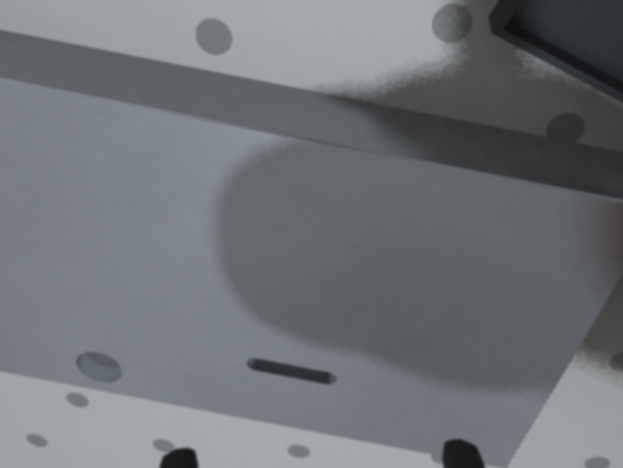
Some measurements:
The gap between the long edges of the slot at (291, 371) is 0.006 m.
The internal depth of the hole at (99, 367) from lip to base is 0.007 m.
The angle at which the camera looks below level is 51°.
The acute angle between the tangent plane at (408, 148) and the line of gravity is 0°.
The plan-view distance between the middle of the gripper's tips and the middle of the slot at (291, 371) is 0.059 m.
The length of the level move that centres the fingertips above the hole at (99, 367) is 0.103 m.
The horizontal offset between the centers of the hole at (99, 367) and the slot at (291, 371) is 0.065 m.
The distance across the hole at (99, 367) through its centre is 0.015 m.
